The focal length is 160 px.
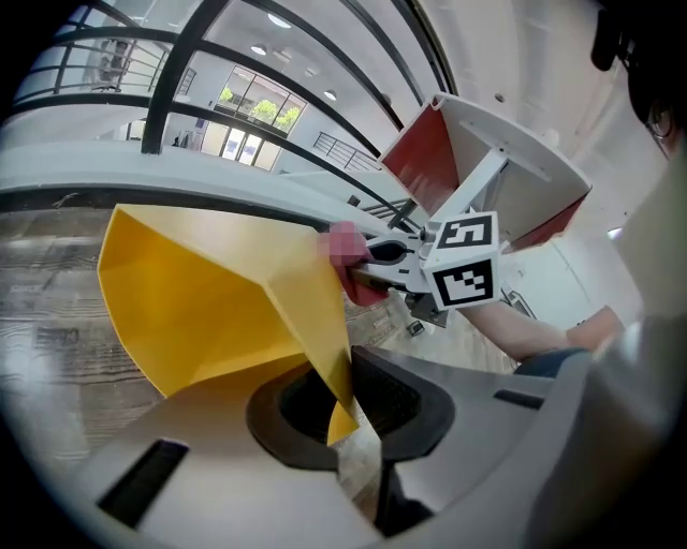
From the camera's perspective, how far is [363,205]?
3038mm

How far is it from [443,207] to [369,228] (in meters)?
0.457

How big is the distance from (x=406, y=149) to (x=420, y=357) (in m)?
0.816

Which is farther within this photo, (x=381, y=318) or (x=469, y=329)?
(x=469, y=329)

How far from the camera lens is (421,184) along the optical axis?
799 mm

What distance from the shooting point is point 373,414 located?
2.92 inches

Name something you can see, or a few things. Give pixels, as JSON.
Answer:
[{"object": "thin yellow wall", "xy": [215, 301]}]

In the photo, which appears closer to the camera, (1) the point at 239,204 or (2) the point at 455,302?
(2) the point at 455,302

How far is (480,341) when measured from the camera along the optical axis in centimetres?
112.8

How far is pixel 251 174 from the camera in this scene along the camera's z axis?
49.3 centimetres

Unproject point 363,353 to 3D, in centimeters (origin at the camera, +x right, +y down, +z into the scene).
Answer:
(1.2, 5.0, 9.0)

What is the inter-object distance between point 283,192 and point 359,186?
39.8 cm

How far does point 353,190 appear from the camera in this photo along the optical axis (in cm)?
268.0

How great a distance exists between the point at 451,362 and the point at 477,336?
3.037ft

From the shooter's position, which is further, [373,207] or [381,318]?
[373,207]

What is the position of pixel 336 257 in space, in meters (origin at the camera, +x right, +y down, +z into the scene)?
(-0.009, -0.015, 0.201)

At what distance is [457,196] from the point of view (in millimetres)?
473

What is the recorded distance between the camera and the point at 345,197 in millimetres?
2713
